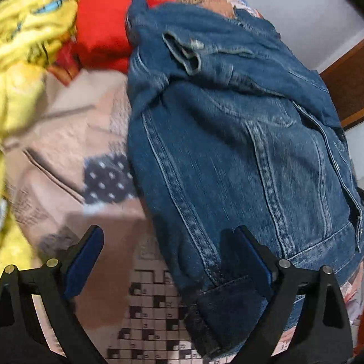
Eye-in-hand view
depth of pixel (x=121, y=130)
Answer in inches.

5.3

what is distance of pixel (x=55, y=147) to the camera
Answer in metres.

0.114

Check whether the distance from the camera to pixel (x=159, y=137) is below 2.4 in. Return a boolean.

false

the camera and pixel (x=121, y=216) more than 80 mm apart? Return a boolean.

true

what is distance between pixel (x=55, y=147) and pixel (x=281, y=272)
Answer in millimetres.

178

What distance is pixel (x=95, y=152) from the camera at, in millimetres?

126

